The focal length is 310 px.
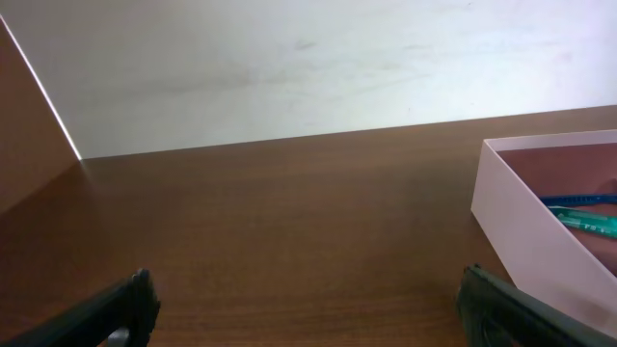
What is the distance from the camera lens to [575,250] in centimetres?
19.9

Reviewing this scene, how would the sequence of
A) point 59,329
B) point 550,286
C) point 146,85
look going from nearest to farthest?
point 59,329, point 550,286, point 146,85

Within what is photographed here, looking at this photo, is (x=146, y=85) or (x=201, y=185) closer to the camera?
(x=201, y=185)

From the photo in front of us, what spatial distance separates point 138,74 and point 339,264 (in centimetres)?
52.6

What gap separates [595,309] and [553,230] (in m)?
0.053

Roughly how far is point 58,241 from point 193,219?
0.190 metres

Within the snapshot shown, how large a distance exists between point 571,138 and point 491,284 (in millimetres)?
330

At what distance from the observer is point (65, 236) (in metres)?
0.438

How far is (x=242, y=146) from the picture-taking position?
2.094 feet

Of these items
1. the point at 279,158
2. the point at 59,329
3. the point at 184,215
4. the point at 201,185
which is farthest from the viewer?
the point at 279,158

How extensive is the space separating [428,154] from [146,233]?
436mm

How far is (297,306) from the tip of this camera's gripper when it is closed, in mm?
214

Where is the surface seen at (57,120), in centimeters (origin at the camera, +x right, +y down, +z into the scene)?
(-52.3, -11.0, 64.2)

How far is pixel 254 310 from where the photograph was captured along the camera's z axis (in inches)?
11.48

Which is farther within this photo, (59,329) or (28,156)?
(28,156)

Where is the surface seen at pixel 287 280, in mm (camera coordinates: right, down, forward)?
(-22, 108, 318)

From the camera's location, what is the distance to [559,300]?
0.715 feet

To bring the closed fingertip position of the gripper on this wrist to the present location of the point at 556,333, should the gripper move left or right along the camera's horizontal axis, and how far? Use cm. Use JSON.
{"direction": "right", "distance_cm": 4.8}

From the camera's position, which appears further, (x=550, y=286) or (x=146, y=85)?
(x=146, y=85)

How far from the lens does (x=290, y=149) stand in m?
0.589

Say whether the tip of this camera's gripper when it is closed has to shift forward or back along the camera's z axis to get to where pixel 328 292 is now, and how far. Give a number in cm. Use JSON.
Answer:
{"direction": "forward", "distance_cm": 20.3}

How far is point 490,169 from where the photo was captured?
0.317 m

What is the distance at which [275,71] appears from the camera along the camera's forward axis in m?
0.577

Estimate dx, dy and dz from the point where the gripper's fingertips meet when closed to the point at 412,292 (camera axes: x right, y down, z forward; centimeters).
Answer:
(9.5, 7.5, 19.1)

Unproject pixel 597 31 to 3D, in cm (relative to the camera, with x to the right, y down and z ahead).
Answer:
(48.0, -23.8, 51.8)

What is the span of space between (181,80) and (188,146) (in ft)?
0.455

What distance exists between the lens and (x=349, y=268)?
32.1cm
